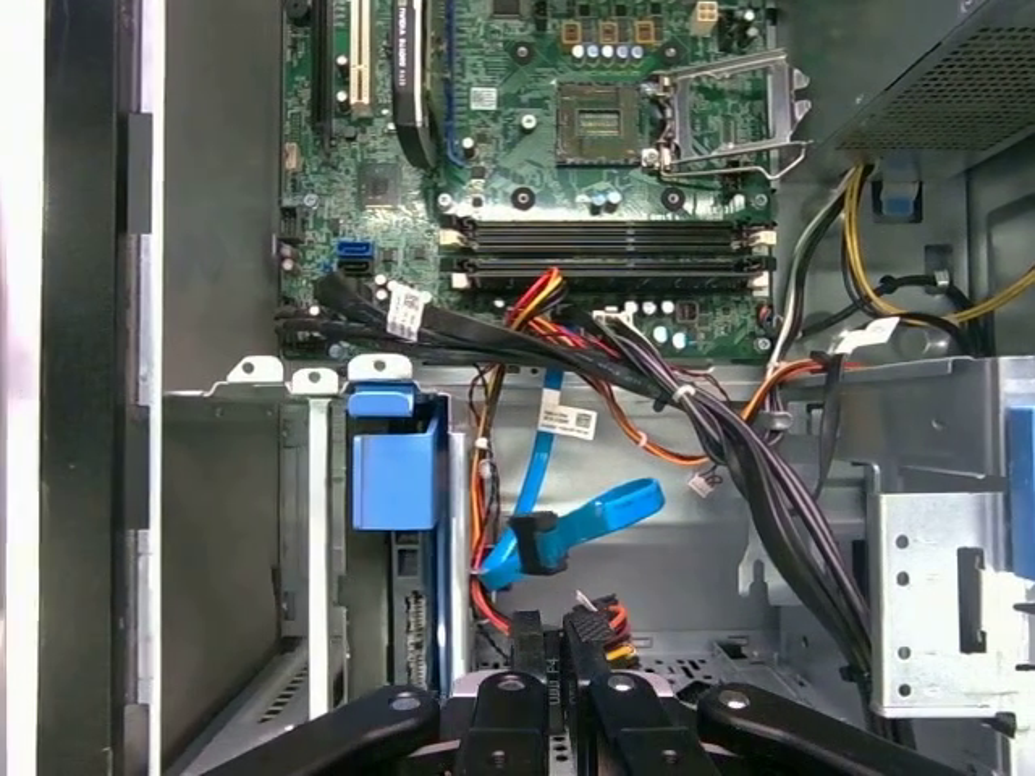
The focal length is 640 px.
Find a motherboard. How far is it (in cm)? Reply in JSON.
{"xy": [479, 144], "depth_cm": 32.0}
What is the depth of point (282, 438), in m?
0.33
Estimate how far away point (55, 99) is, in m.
0.16
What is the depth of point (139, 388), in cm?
16.4
